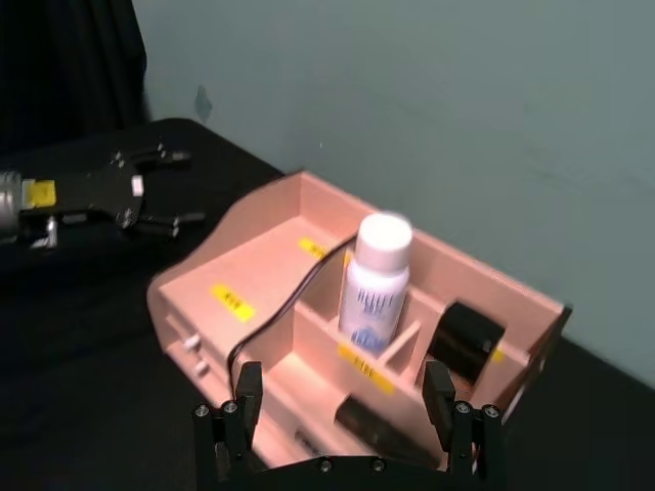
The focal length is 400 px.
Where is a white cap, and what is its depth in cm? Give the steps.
Position in the image: (385, 232)
Edges: (378, 271), (388, 212)
Apparent span = √((388 - 378)² + (271 - 212)²) = 60 px
Real span ≈ 4.1 cm
Depth = focal length × real span / apparent span = 400 × 4.1 / 60 = 27.3 cm
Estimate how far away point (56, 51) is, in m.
0.849
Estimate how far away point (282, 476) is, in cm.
10.3
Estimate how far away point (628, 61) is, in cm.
32.6
